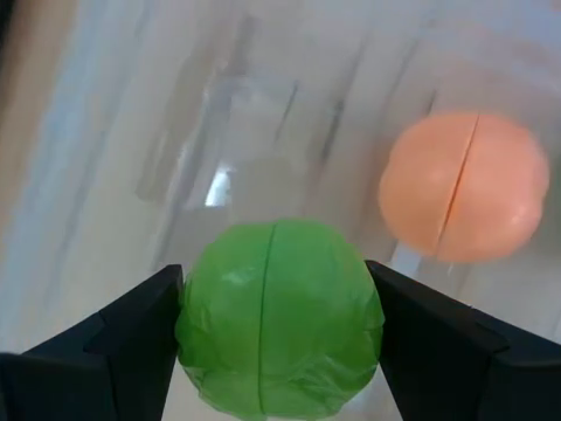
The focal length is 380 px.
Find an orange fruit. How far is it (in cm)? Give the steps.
Position in the image: (462, 185)
Opposite edges: (453, 261), (473, 112)
Size in pixels = √((473 - 453)² + (261 - 112)²) = 150 px
Real size ≈ 4.8 cm
Distance from the camera = focal length × real size / size in pixels = 380 × 4.8 / 150 = 12.2 cm
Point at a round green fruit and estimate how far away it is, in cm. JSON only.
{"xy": [276, 313], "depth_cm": 7.6}
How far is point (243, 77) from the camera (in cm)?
16.0
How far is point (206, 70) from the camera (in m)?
0.16
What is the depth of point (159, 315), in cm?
8.1
